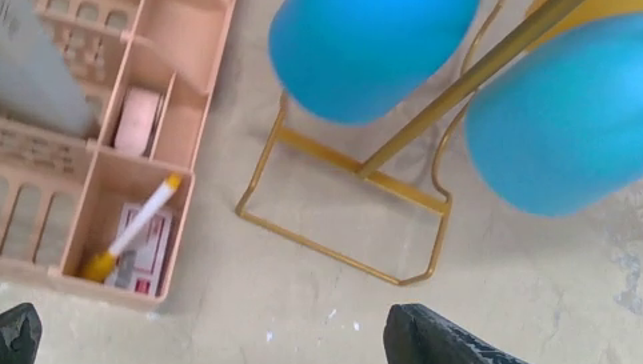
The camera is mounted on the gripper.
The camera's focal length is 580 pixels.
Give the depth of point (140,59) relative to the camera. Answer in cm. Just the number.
38.4
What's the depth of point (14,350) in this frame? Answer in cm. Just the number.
12.1
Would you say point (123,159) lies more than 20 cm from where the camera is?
yep
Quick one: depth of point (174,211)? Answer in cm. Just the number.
39.7
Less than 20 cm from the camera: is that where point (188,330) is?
nope
